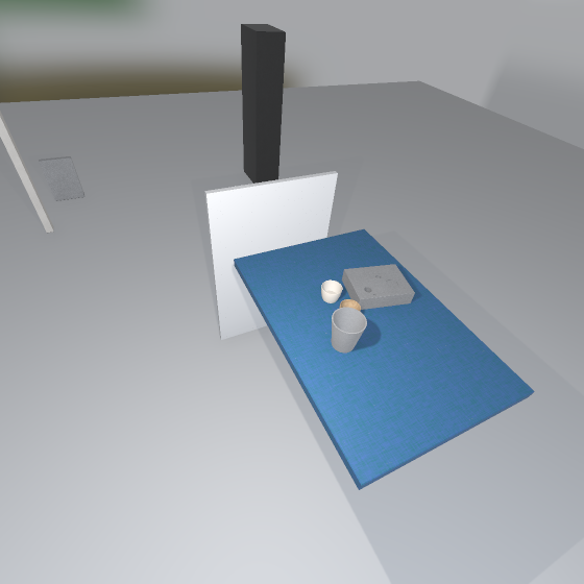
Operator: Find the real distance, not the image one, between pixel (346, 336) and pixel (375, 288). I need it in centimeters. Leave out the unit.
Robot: 24
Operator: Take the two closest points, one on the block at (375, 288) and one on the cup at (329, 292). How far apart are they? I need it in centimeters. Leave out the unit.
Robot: 3
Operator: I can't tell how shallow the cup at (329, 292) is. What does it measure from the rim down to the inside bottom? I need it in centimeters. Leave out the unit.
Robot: 4
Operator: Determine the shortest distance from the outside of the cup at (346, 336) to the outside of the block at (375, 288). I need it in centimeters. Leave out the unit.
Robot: 10
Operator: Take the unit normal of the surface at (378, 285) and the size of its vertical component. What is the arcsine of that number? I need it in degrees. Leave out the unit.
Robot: 90
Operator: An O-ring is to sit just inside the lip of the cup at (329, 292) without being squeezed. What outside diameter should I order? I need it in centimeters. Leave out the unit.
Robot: 6
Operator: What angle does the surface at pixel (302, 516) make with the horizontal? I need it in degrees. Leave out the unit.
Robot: 0
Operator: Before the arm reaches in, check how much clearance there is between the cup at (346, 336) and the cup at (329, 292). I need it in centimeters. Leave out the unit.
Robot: 10
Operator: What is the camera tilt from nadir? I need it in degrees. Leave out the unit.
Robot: 46
